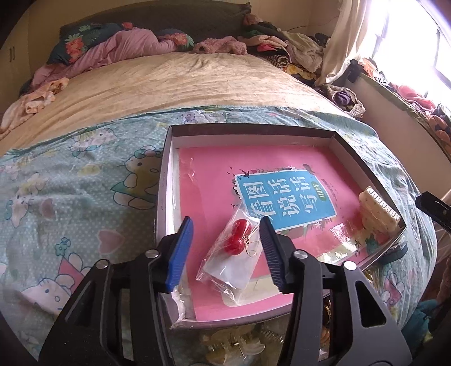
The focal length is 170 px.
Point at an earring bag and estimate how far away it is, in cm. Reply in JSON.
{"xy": [231, 259], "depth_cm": 13.6}
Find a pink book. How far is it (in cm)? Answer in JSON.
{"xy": [214, 174], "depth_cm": 21.5}
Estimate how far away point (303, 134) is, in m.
0.28
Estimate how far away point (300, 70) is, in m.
1.29
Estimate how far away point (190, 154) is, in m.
0.24
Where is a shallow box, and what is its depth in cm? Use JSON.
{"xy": [166, 180], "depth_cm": 17.3}
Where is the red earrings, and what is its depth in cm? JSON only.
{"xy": [238, 236], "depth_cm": 13.8}
